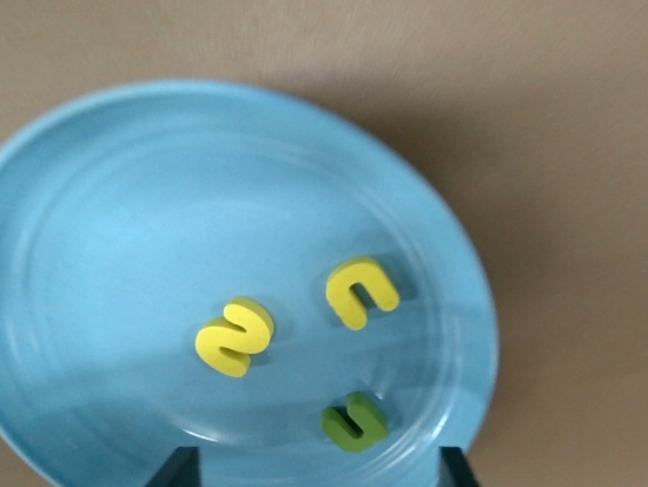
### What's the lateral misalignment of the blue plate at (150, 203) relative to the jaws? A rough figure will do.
Roughly 6 cm left for the blue plate at (150, 203).

